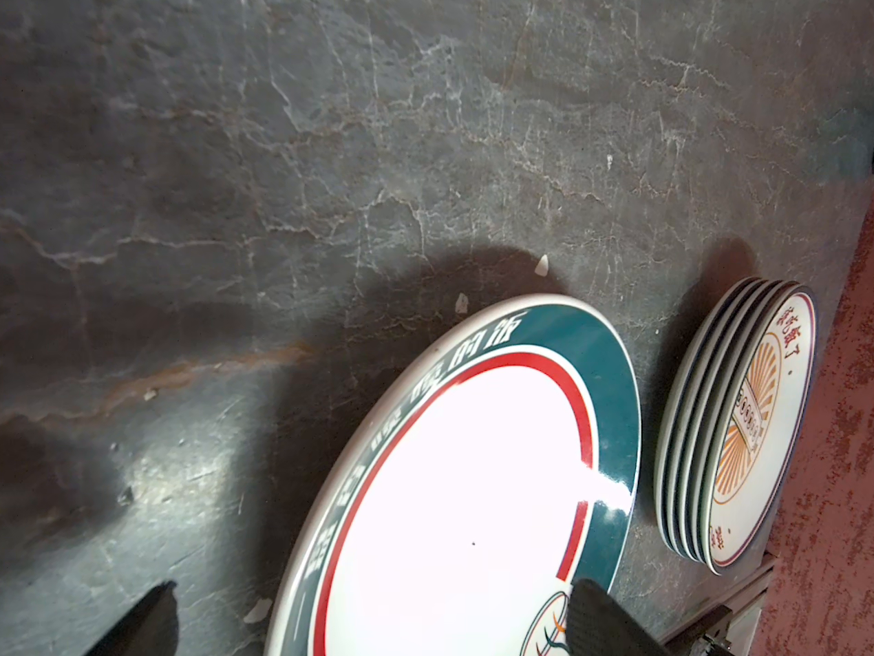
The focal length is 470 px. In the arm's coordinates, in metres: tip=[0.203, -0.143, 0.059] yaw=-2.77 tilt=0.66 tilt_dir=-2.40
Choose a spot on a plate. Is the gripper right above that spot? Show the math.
Plate: pixel (476, 502)
Where the gripper would land: (303, 540)
Offset right in the image ~ 0.088 m
Offset up in the image ~ -0.032 m (measured in the arm's xy plane; from this camera angle, the point appears above the landing spot)
Image right, in the arm's axes = (cos(yaw), sin(yaw)) = (cos(-2.77), sin(-2.77)) = (-0.932, -0.363)
Image up, in the arm's axes = (-sin(yaw), cos(yaw)) = (0.363, -0.932)
Move = offset right * image right + offset up * image up = 0.088 * (-0.932, -0.363) + (-0.032) * (0.363, -0.932) = (-0.094, -0.002) m
New position = tip + move = (0.203, -0.143) + (-0.094, -0.002) = (0.109, -0.145) m
Distance to move = sqrt((-0.094)**2 + (-0.002)**2) = 0.094 m
Lined up (within 0.02 m)? 0.094 >= 0.02, so no
